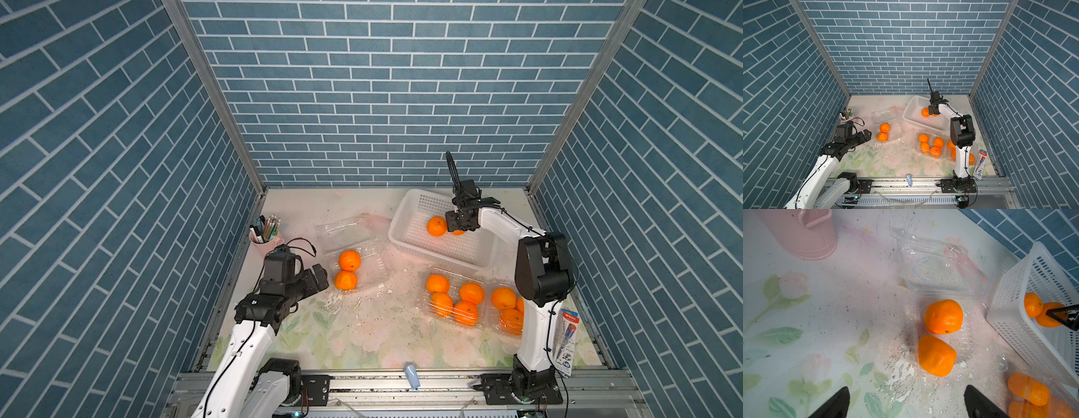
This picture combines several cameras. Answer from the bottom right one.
Distance from the end of the fingers to the open box seen at (977,346), please.
[A] 29.4 centimeters
[B] 9.1 centimeters
[C] 52.8 centimeters
[D] 16.4 centimeters
-> A
